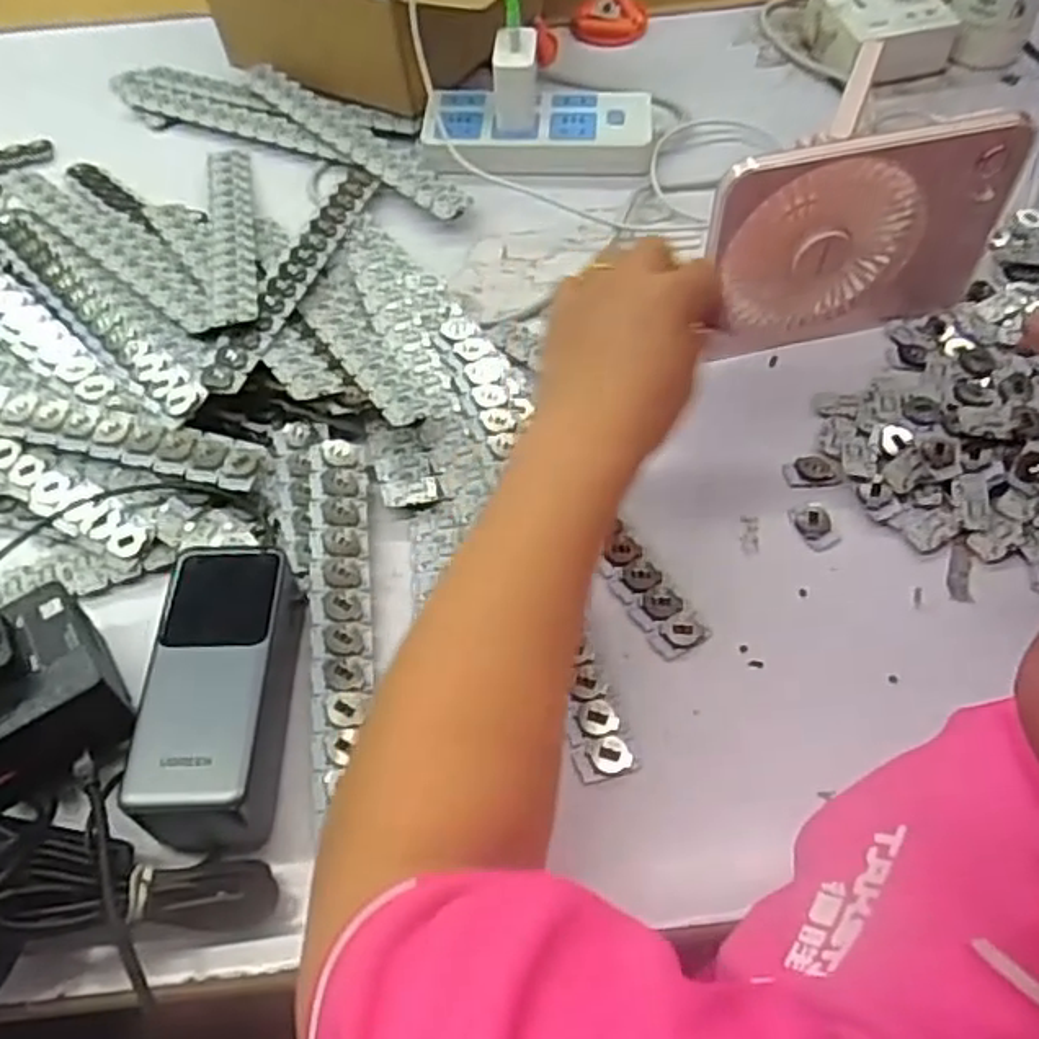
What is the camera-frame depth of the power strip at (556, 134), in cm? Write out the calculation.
Opposite edges: (420, 132), (653, 132)
Actual span across the view ≈ 17.2 cm
Apparent span = 653 − 420 = 233 px
Focal length ≈ 910 px
Distance from the camera = focal length × actual span / apparent span = 910 × 17.2 / 233 = 67.2 cm
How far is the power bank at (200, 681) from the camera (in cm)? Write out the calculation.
Opposite edges: (237, 547), (191, 854)
Actual span across the view ≈ 14.3 cm
Apparent span = √((237 − 191)² + (854 − 547)²) = 310 px
Distance from the camera = focal length × actual span / apparent span = 910 × 14.3 / 310 = 42.0 cm
